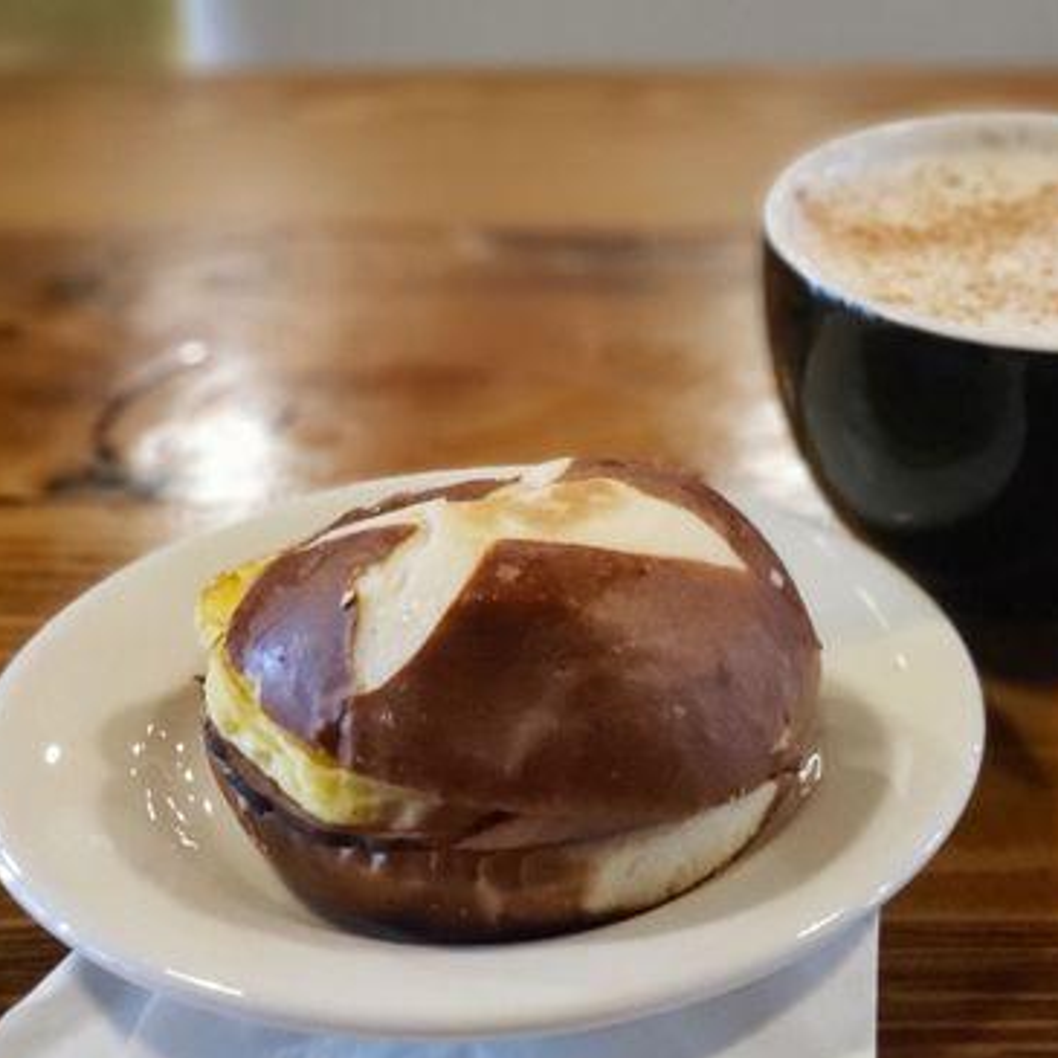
### Which of the two, the surface at (697,757) or the milk foam, is further from the camera?
Options: the milk foam | the surface at (697,757)
the milk foam

### Now find how far the milk foam at (1053,230) is from the pretzel bun at (514,700).
Options: 20.6 centimetres | 14.2 centimetres
20.6 centimetres

### Camera-wise, the surface at (288,305) or the pretzel bun, which is closer?
Options: the pretzel bun | the surface at (288,305)
the pretzel bun

### How far back from the lens is the scrambled egg?
Options: 69.0 centimetres | 43.0 centimetres
43.0 centimetres

### how far between the scrambled egg at (271,737) and the surface at (288,305)
Options: 15.9 centimetres | 29.1 centimetres
29.1 centimetres

### Give the depth of the surface at (1033,836) relative to the camera.
Options: 49.0 centimetres | 92.8 centimetres
49.0 centimetres

### Compute the norm of the vector from the surface at (859,589) to the surface at (1033,836).
Options: 1.2 centimetres | 2.0 centimetres | 5.5 centimetres | 3.3 centimetres
5.5 centimetres

### the depth at the surface at (859,589)?
Options: 95.9 centimetres | 26.0 centimetres | 49.9 centimetres
49.9 centimetres

